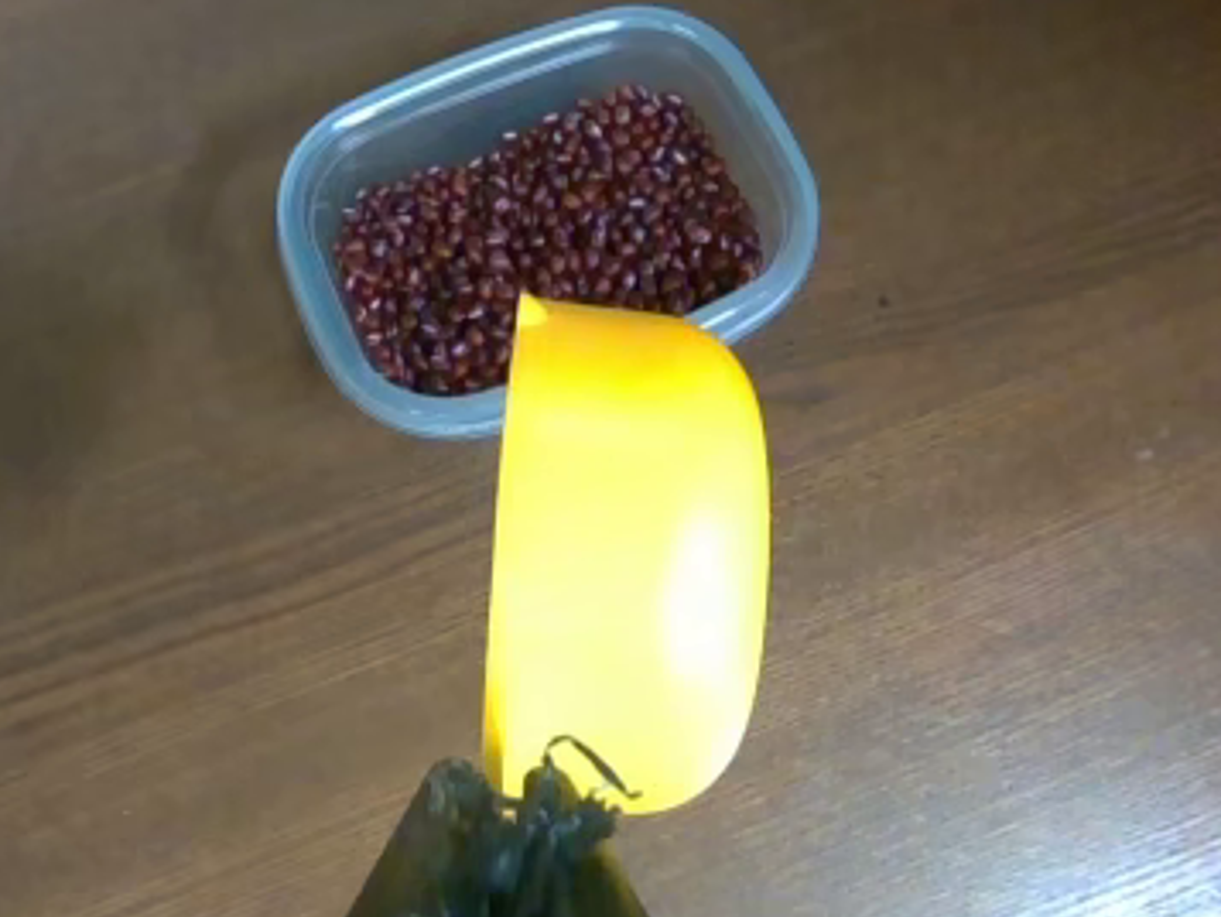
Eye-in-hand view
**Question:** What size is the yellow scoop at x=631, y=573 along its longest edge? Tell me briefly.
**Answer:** Best guess, 4.4 centimeters.

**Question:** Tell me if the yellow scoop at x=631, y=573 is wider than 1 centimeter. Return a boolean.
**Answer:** True

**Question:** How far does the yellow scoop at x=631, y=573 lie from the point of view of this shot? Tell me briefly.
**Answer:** The depth is 10.1 centimeters.

